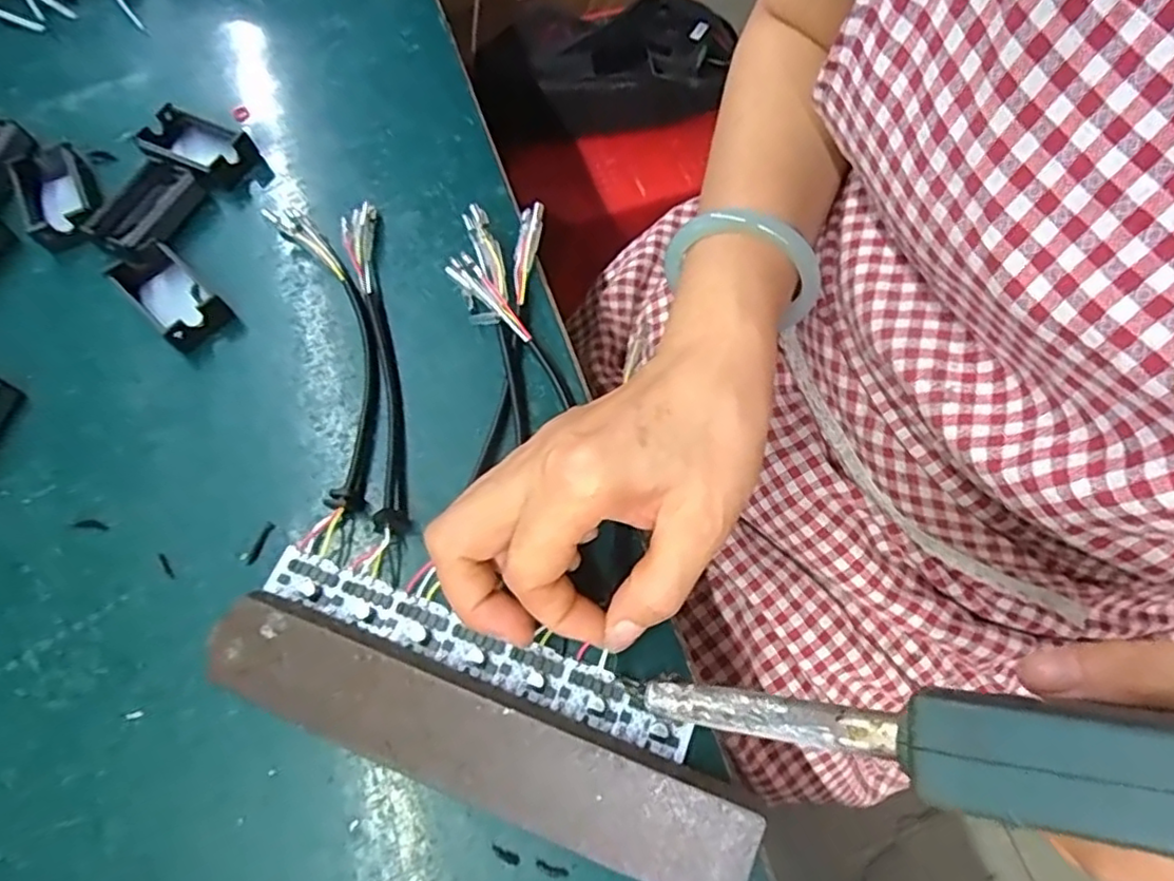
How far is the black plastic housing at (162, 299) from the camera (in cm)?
32.0
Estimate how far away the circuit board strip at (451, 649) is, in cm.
25.9
